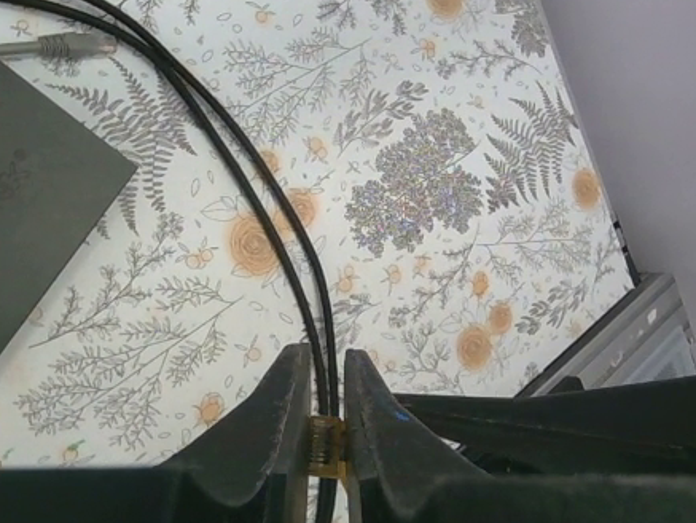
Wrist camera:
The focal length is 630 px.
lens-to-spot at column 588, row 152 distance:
65.8cm
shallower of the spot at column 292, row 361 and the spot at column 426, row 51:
the spot at column 292, row 361
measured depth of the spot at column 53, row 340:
36.3cm
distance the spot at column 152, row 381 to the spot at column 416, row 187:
26.0cm
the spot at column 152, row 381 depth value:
39.3cm
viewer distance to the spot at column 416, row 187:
51.9cm
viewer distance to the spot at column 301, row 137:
46.3cm
